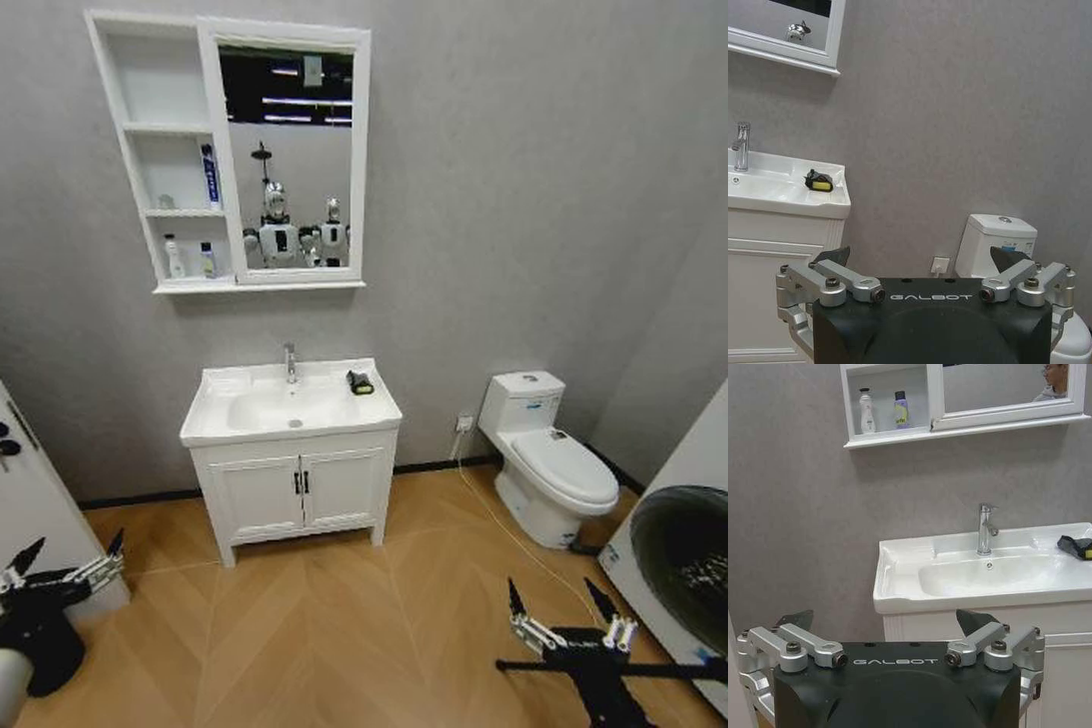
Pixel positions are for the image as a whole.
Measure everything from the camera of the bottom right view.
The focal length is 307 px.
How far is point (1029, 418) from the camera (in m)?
0.977
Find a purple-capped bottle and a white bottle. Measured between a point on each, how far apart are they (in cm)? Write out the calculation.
Purple-capped bottle: at (901, 411), depth ≈ 101.7 cm
White bottle: at (867, 412), depth ≈ 103.8 cm
Offset in the image plane ≈ 11.5 cm
Depth offset = 103.8 - 101.7 = 2.1 cm
Straight-line distance = √(offset in the image plane² + depth offset²) = √(11.5² + 2.1²) = 11.7 cm
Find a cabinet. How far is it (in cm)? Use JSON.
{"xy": [884, 436], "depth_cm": 103.0}
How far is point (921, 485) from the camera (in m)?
1.163
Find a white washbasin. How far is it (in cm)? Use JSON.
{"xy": [931, 596], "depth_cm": 75.2}
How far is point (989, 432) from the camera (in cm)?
107.8
